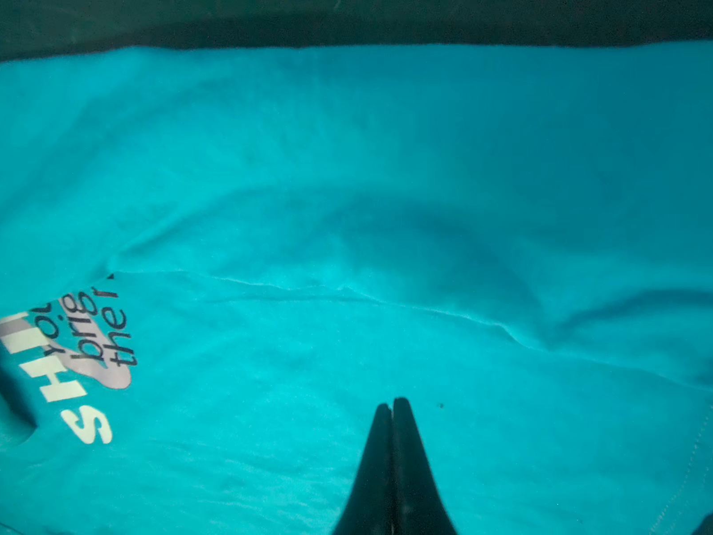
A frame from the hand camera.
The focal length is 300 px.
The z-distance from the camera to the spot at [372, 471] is 6.9 centimetres.
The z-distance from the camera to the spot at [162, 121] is 11.5 centimetres.
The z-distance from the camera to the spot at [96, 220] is 13.7 centimetres.
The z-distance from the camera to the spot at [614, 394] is 11.9 centimetres.
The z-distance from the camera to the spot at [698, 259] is 9.3 centimetres.
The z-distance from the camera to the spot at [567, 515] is 14.9 centimetres.
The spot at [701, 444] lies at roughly 11.8 centimetres from the camera.
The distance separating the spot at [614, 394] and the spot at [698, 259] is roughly 6.0 centimetres.
